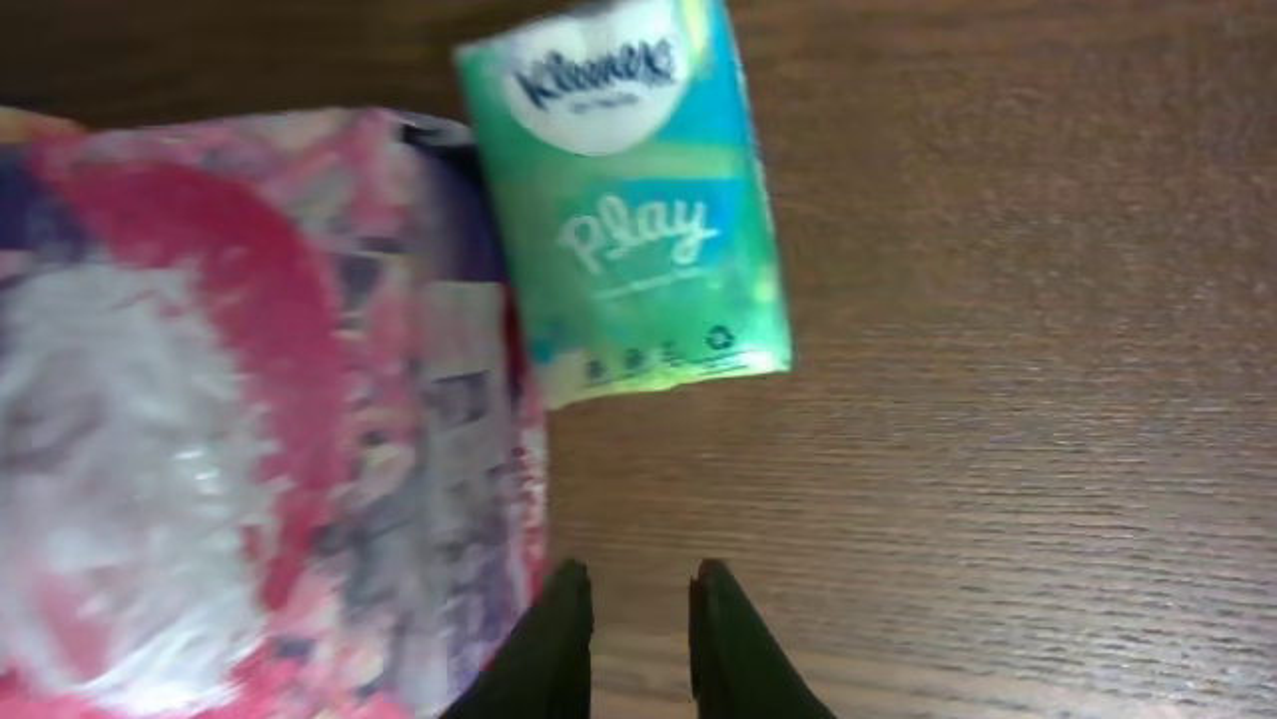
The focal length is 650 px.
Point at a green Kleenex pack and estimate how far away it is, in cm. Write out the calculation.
Location: (629, 200)
Opposite edges: (502, 225), (762, 173)
Size in pixels = sqrt((762 - 502)**2 + (225 - 173)**2) = 265 px
Physical size ~ 5.1 cm
Distance = focal length * physical size / size in pixels = 650 * 5.1 / 265 = 12.5 cm
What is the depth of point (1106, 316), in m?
0.135
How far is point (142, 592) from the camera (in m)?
0.119
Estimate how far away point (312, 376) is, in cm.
10.9
